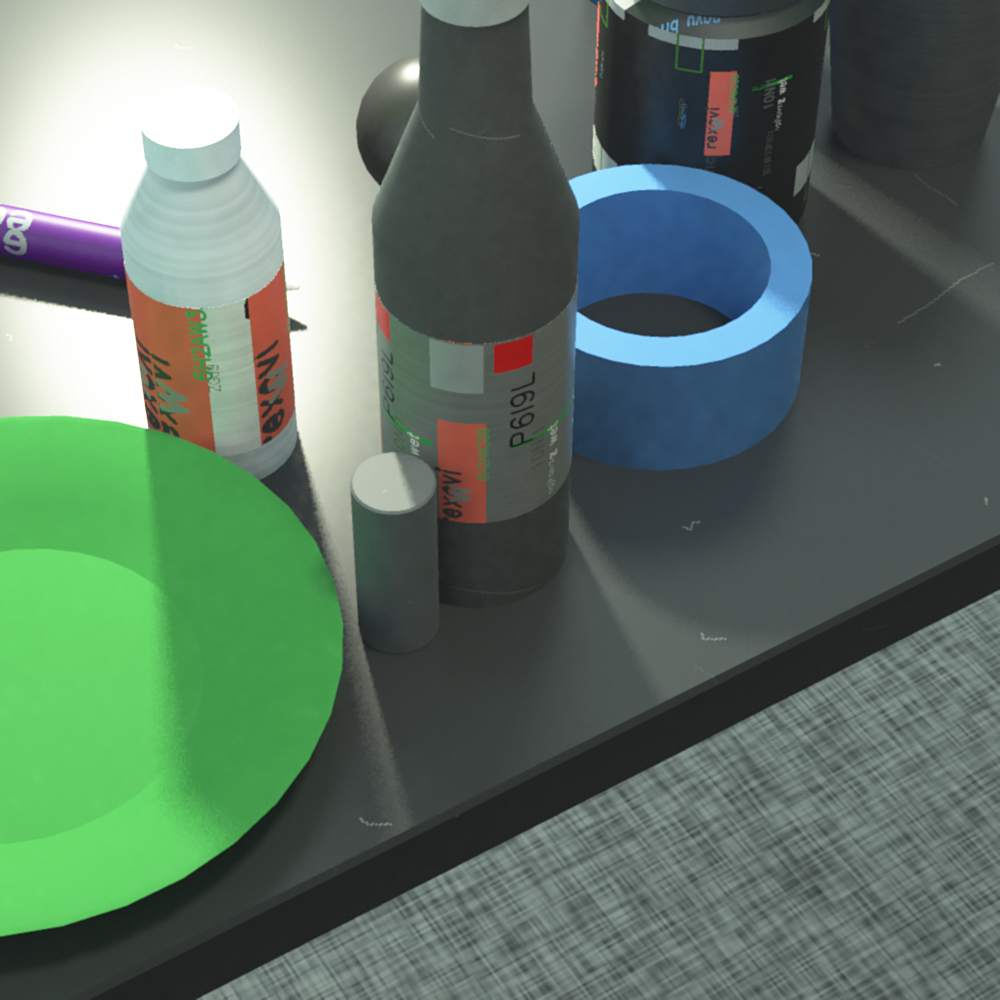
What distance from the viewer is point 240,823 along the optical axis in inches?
27.97

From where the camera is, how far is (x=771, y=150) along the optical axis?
2.869 feet

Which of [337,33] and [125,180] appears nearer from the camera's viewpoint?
[125,180]

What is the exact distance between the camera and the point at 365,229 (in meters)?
0.92

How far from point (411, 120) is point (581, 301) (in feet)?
0.69

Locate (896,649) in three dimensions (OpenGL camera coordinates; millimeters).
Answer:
(281, -106, -1763)

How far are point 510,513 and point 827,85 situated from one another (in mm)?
304

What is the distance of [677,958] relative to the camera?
1585 millimetres

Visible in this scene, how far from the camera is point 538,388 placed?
2.407ft

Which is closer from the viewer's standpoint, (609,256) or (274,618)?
(274,618)

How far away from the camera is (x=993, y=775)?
5.534 ft

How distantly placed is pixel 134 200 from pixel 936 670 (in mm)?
1089

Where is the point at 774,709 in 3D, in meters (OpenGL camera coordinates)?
(0.190, -0.145, -1.725)

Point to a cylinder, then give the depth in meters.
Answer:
(395,551), 0.747 meters

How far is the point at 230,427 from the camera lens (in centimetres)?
81.2

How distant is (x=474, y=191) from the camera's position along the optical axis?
68.3 centimetres

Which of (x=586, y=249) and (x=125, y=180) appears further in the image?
(x=125, y=180)

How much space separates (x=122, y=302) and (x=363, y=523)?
0.20 meters
